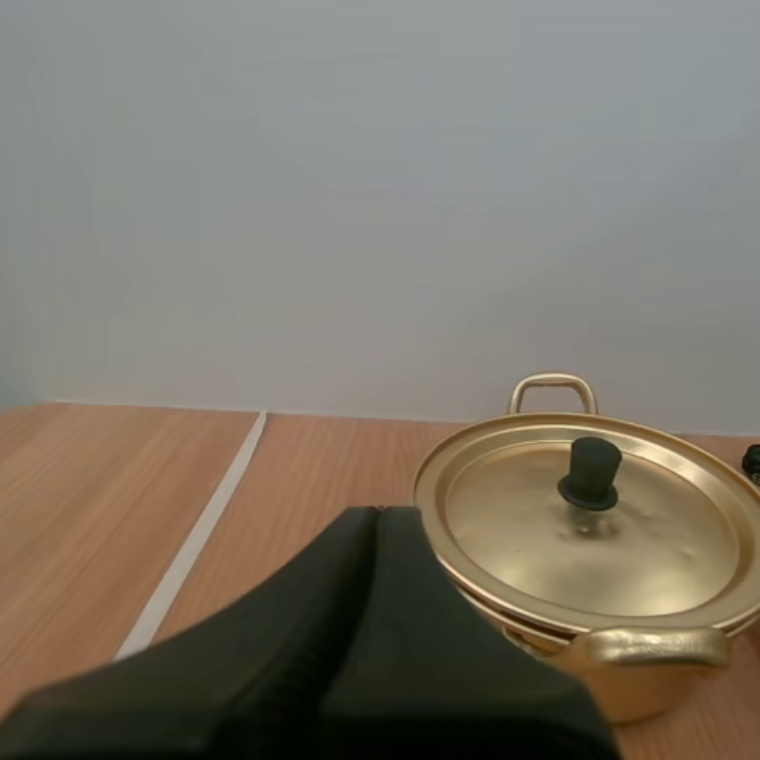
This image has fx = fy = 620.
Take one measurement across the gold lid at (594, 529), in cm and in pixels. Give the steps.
Actual size: about 16.9 cm
Endpoints: (442, 442), (751, 620)
Apparent size = sqrt((751 - 442)^2 + (620 - 442)^2) = 357 px
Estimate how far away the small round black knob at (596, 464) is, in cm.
28.8
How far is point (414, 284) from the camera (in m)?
0.460
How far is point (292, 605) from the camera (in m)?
0.076
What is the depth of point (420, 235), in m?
0.444
